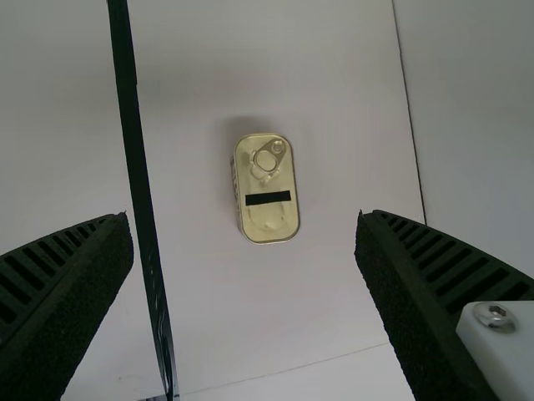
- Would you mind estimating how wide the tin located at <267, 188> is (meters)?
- 0.058 m.
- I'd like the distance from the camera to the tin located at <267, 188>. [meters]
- 0.304 m.
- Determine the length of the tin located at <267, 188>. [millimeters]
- 101 mm.
